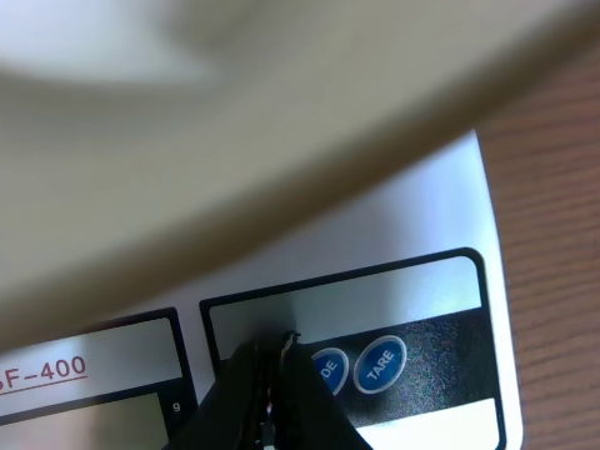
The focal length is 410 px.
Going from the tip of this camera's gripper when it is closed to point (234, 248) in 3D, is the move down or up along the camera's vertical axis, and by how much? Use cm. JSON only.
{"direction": "up", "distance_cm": 2.8}

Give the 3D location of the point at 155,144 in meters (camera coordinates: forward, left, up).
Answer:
(0.091, 0.033, 0.018)

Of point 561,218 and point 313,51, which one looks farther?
point 561,218

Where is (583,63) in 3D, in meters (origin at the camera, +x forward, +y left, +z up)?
(0.128, -0.086, 0.049)

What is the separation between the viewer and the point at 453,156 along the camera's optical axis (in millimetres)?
99

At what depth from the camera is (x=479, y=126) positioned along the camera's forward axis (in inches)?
4.86

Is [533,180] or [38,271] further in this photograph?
[533,180]

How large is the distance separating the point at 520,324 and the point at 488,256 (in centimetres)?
3.6

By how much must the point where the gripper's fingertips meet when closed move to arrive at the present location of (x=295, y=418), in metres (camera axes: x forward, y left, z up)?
(-0.027, -0.006, 0.002)

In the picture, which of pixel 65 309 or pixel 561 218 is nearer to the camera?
pixel 65 309

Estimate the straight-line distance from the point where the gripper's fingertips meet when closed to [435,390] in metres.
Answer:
0.041

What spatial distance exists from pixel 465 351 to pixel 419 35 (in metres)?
0.079

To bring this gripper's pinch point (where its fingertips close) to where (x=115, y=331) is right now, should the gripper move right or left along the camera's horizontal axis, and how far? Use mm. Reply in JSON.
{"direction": "left", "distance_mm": 35}

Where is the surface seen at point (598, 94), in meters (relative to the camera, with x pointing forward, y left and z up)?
(0.128, -0.090, 0.040)

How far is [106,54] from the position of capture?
0.295ft

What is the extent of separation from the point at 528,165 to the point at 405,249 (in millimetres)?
56

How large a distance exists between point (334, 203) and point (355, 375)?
1.65 inches

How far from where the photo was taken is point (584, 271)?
125 mm

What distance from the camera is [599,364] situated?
125mm

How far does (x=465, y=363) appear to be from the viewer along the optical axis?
0.102 m

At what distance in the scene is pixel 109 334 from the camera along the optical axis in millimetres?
90

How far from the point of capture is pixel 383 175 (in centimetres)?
9.8

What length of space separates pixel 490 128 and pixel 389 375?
0.078 metres

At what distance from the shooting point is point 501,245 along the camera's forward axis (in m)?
0.123

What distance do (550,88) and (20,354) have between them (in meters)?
0.161
